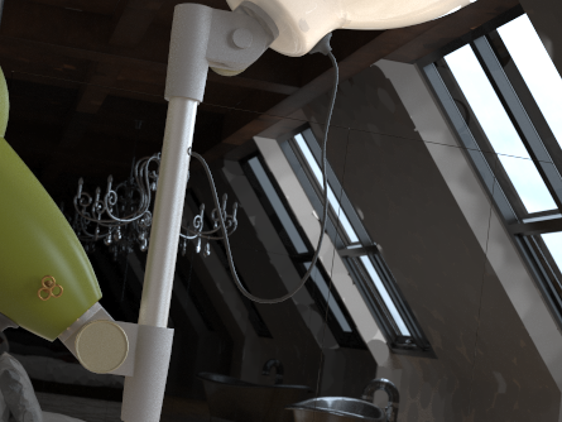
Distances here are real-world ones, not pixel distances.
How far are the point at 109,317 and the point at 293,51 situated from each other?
0.86ft

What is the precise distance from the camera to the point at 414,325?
4733 millimetres

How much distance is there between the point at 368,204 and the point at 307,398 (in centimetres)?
84

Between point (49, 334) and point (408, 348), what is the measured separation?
13.0ft

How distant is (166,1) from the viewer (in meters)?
4.57

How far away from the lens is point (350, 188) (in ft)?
15.5

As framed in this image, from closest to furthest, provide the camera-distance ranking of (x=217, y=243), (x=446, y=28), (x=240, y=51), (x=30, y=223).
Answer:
(x=30, y=223) < (x=240, y=51) < (x=217, y=243) < (x=446, y=28)

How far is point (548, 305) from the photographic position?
490cm

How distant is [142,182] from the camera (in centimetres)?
448

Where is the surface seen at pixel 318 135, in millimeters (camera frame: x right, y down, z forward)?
(154, -312, 4690)

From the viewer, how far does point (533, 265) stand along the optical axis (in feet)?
16.1

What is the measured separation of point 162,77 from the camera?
179 inches

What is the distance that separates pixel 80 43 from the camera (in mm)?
4460

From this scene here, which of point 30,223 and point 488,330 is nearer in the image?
point 30,223

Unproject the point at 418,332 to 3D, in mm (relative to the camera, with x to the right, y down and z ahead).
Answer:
(568, 508, 4736)

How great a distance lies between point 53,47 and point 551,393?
8.31 feet

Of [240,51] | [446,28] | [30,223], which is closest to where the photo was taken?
[30,223]

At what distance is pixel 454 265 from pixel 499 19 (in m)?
1.09

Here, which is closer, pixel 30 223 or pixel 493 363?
pixel 30 223

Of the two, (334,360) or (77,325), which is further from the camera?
(334,360)

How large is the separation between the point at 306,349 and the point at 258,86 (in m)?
1.10

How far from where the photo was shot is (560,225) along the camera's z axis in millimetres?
4941

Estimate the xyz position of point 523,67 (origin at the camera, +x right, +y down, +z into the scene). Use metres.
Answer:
(1.04, -0.62, 4.96)
